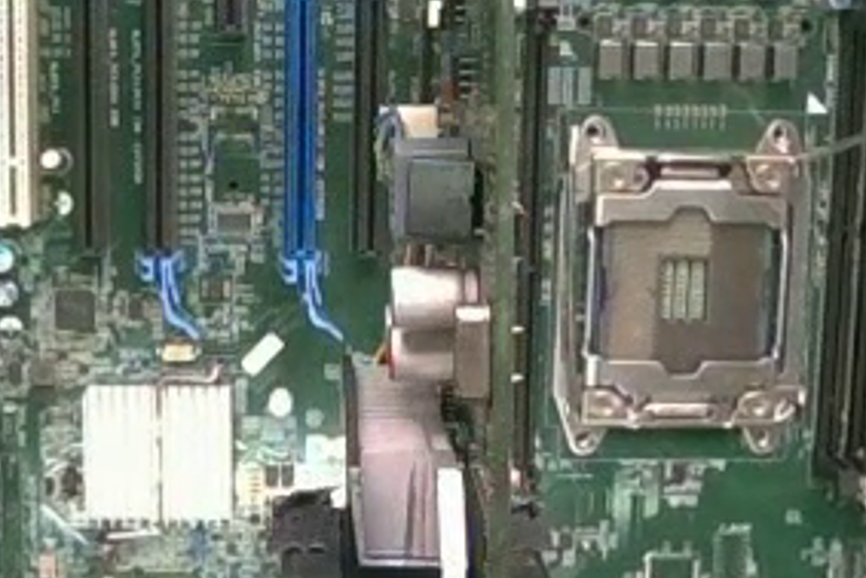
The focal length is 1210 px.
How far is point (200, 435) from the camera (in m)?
0.360
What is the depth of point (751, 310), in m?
0.364
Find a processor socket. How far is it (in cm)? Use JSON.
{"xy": [683, 267], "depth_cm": 36.1}
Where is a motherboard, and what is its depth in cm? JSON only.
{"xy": [200, 84], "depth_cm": 35.2}
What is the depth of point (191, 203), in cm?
35.5
